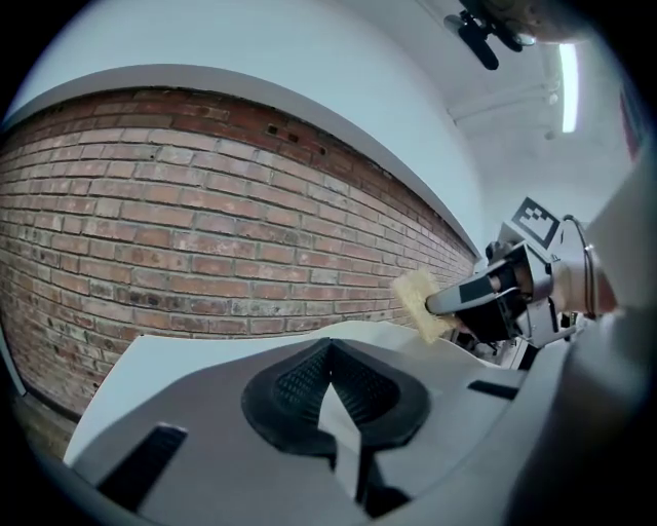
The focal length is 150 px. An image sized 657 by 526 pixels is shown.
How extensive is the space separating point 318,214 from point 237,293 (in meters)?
0.378

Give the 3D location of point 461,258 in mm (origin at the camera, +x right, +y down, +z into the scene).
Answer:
(1660, -63, 1596)

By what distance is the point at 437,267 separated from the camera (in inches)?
45.76

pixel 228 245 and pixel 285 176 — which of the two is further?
pixel 285 176

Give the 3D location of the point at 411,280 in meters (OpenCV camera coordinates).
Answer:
(0.101, 0.022, 0.177)

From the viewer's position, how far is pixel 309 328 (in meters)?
0.565

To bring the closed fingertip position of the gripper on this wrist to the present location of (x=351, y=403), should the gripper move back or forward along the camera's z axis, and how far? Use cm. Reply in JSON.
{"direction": "back", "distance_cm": 3.3}

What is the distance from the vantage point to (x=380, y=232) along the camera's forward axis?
2.381 ft

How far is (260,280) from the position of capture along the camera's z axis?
459 millimetres

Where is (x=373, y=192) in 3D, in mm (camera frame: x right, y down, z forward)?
(210, -334, 680)

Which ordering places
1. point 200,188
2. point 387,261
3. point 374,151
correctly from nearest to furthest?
point 200,188 < point 374,151 < point 387,261

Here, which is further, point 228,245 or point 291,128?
point 291,128

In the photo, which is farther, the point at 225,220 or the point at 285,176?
the point at 285,176

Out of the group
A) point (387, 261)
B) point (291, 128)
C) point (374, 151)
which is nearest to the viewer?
point (291, 128)

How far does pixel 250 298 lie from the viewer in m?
0.447

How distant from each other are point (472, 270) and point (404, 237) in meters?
2.426

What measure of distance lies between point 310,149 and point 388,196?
454mm

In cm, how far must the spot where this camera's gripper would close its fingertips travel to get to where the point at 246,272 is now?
41.4

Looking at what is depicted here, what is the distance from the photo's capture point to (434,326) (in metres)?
0.152

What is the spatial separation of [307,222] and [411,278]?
0.422 m

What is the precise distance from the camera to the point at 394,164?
1.985ft

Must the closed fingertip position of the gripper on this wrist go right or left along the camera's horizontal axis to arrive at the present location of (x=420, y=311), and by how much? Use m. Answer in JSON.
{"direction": "right", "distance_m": 0.099}

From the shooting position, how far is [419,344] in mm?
301

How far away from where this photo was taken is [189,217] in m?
0.337

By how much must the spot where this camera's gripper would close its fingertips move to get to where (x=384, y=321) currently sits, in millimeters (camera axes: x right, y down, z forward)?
(305, 271, 704)

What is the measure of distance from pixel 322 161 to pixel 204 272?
0.554m

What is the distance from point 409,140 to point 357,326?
2.861ft
